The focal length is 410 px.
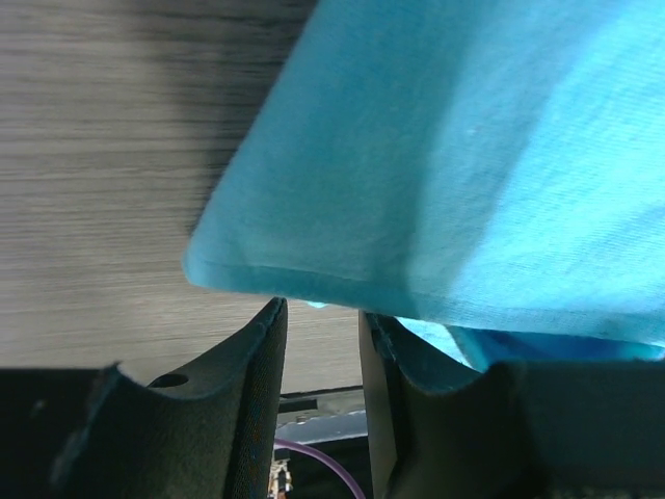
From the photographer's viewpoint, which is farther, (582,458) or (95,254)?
(95,254)

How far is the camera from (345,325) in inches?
7.46

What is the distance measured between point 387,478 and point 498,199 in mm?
58

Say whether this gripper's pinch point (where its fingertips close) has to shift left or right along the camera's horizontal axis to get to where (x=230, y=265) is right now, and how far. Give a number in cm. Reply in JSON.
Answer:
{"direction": "left", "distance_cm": 1.9}

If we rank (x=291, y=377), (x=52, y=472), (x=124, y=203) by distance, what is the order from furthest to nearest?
(x=291, y=377) > (x=124, y=203) > (x=52, y=472)

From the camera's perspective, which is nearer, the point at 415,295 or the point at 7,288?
the point at 415,295

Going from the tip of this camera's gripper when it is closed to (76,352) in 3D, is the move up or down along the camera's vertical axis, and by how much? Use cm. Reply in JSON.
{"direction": "down", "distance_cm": 2.5}

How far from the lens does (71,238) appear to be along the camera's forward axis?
9.8cm

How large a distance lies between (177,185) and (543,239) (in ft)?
0.24

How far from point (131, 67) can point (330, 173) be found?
3.5 centimetres

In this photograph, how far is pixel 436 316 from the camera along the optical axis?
9.3cm

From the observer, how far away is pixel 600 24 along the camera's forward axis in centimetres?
4.5

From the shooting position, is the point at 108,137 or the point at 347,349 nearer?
the point at 108,137

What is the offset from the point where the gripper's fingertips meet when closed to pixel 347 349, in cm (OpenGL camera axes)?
(1.1, -3.7, -8.0)

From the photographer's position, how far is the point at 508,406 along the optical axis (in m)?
0.04

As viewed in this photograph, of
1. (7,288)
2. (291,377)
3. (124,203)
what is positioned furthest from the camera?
(291,377)

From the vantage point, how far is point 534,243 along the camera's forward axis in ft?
0.24

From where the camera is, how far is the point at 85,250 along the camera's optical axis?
0.340ft

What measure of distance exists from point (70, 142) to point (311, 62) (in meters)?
0.05

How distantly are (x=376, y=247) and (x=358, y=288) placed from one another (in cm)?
1.4

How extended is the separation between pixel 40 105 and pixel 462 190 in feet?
0.23

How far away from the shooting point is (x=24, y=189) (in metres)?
0.08

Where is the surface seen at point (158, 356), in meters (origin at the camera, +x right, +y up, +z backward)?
(-0.083, -0.049, -0.192)

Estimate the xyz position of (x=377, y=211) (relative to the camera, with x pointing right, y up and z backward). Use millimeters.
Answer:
(8, 7, -73)

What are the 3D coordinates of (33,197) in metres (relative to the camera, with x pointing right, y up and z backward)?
(-0.062, 0.011, -0.084)

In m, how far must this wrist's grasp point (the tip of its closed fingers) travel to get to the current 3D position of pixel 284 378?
0.14

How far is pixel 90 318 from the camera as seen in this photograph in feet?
0.47
